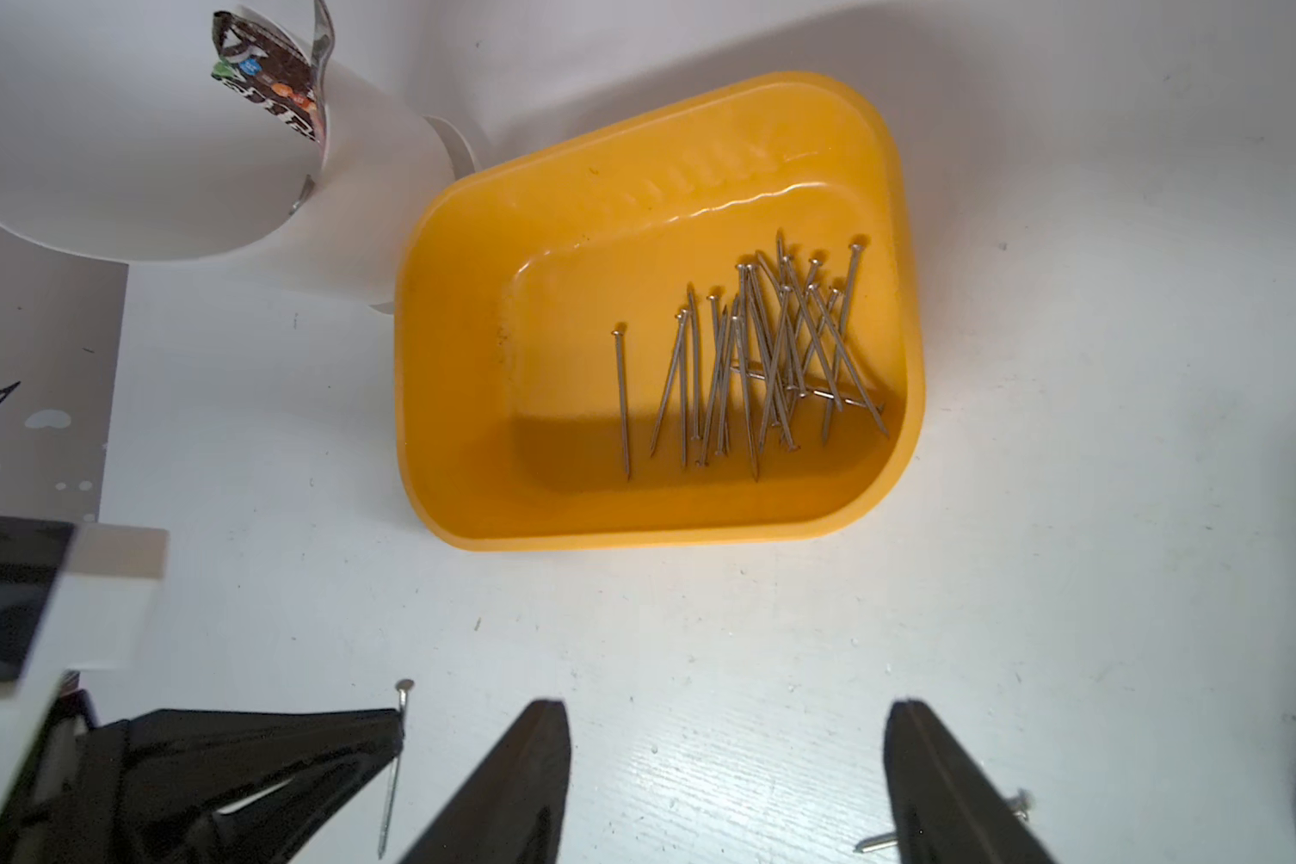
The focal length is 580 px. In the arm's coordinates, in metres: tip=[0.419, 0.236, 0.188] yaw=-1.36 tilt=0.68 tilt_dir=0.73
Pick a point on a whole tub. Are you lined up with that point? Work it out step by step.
Whole tub: at (470, 338)
Going straight down, the gripper lands at: (872, 566)
Offset right in the picture ≈ -0.210 m
Offset up in the picture ≈ 0.104 m
Picture right, in the arm's axes = (cos(yaw), sin(yaw)) = (cos(-1.36), sin(-1.36)) = (0.209, -0.978)
Picture up, in the arm's axes = (-sin(yaw), cos(yaw)) = (0.978, 0.209)
Move = offset right * picture right + offset up * picture up = -0.210 * (0.209, -0.978) + 0.104 * (0.978, 0.209) = (0.058, 0.227) m
Goal = tip + move = (0.419, 0.236) + (0.058, 0.227) = (0.477, 0.463) m
Length of the move = sqrt(0.058^2 + 0.227^2) = 0.234 m
Lined up (within 0.02 m)? 0.234 >= 0.02, so no
